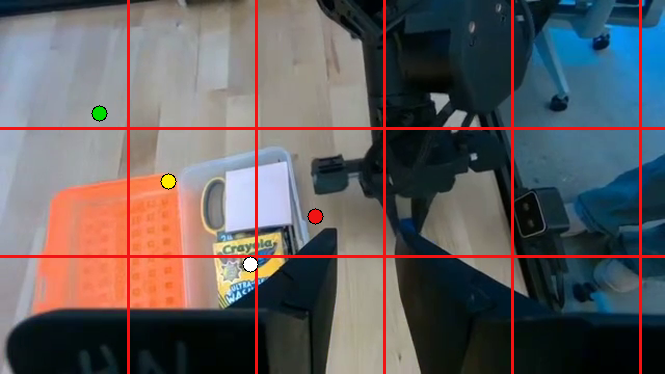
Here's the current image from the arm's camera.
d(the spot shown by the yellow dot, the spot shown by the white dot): 154 millimetres.
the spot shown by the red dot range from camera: 397 millimetres.
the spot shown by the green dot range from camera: 466 millimetres.
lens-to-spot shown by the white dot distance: 340 millimetres.
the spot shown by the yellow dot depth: 400 millimetres.
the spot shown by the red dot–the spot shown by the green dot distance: 343 millimetres.
